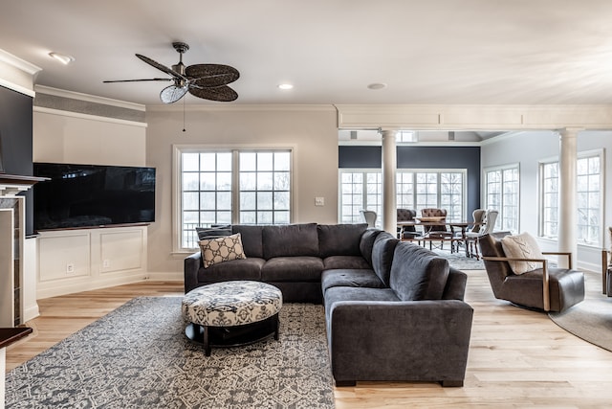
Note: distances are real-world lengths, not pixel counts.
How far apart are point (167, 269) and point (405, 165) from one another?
21.7 feet

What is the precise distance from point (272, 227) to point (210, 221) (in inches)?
50.4

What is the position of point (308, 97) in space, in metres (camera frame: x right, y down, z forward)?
(0.03, -1.53, 4.55)

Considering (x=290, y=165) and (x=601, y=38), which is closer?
(x=601, y=38)

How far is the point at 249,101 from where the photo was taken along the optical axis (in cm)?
471

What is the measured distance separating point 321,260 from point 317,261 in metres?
0.15

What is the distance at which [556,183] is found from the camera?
21.1 ft

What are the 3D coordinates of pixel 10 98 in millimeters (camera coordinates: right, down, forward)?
(-3010, -1083, 3240)

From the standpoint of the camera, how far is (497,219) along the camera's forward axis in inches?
324

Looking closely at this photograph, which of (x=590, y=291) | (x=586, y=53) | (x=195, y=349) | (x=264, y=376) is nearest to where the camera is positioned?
(x=264, y=376)

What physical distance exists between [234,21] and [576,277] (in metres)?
4.34

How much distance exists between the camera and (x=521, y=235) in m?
3.87

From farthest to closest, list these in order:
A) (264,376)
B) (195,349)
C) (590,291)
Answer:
(590,291) > (195,349) > (264,376)

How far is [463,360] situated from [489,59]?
2911 mm

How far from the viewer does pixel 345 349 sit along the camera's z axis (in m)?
2.06

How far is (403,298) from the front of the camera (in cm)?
246

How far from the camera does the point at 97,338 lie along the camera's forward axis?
283cm

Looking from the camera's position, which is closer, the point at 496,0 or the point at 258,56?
the point at 496,0

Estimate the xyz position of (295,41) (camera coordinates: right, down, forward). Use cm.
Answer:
(-10, -150, 292)

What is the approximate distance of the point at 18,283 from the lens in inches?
125

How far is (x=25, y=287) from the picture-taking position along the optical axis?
3.31 m

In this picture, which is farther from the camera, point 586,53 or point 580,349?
point 586,53

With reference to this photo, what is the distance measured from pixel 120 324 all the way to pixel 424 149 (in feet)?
26.7
